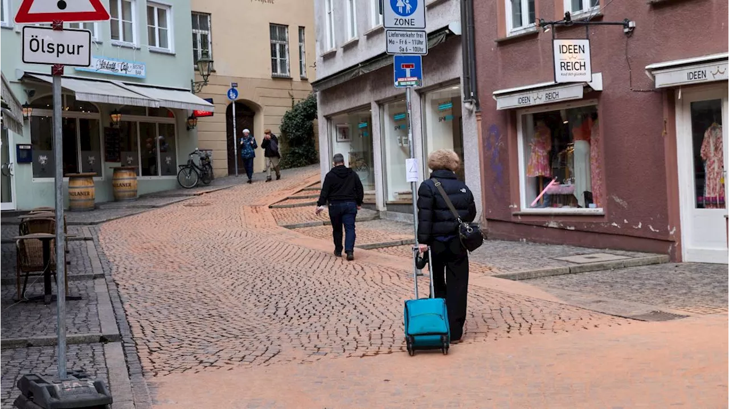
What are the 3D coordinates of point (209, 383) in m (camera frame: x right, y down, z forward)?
(-1.13, 1.30, 6.43)

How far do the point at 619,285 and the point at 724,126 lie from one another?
295 centimetres

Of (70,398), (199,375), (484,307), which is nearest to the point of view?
(70,398)

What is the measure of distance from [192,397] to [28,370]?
66.0 inches

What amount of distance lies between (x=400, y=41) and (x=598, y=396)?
4.83m

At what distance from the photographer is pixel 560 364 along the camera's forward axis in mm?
6500

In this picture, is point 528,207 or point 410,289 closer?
point 410,289

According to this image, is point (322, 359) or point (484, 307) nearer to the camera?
point (322, 359)

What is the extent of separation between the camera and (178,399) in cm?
599

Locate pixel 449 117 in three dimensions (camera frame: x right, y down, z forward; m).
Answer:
(1.68, -1.73, 17.62)

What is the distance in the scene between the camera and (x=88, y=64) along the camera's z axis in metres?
5.82

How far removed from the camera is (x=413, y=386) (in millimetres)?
6129

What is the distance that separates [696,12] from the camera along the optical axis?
1179 centimetres

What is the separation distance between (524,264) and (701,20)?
4013 mm

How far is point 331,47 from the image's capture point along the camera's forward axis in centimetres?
2348

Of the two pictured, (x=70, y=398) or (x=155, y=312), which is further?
(x=155, y=312)

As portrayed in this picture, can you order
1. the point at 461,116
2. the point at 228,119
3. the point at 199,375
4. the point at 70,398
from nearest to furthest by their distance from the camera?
the point at 70,398 → the point at 199,375 → the point at 461,116 → the point at 228,119

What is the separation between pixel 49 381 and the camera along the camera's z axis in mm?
5691

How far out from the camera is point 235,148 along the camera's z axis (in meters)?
30.6

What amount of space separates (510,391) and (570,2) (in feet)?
32.0

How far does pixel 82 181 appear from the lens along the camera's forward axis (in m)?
23.0

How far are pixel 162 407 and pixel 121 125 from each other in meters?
21.8

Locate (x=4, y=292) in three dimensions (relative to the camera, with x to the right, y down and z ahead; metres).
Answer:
(-4.40, 1.07, 10.82)
